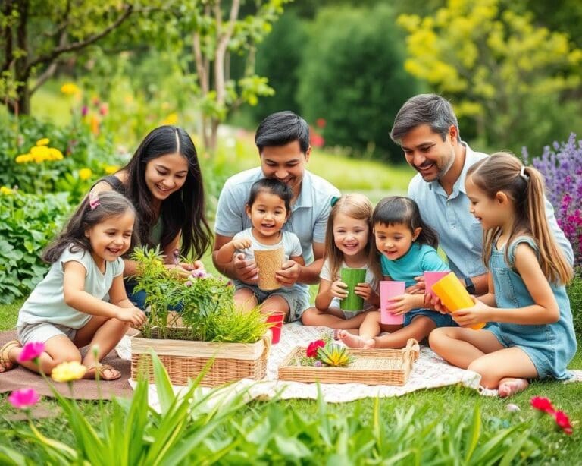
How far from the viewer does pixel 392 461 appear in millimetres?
2469

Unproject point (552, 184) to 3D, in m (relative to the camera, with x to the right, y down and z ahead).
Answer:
(1.75, -0.33, 5.56)

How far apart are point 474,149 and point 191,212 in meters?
16.3

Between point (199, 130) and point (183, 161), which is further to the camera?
point (199, 130)

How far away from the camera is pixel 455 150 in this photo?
4.70 m

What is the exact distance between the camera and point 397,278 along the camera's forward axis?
4.72m

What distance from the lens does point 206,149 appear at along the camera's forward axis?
1059cm

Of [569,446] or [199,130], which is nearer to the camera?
[569,446]

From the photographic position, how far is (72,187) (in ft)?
22.5

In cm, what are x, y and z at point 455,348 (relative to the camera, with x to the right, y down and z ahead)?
(83, 59, 422)

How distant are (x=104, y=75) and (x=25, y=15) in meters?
2.61

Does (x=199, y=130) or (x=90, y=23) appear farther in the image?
(x=199, y=130)

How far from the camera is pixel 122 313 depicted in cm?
385

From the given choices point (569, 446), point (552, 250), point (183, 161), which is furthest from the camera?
point (183, 161)

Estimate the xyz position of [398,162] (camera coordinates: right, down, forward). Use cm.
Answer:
(263, -174, 2036)

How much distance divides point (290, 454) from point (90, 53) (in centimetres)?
784

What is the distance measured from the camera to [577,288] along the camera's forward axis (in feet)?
16.5

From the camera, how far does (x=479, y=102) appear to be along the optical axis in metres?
21.5

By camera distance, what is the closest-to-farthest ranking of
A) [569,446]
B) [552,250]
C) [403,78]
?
[569,446]
[552,250]
[403,78]

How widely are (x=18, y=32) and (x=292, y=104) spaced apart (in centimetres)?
1743

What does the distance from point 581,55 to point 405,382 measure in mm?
16756

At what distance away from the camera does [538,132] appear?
1817 cm

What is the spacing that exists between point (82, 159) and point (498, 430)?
5.43m
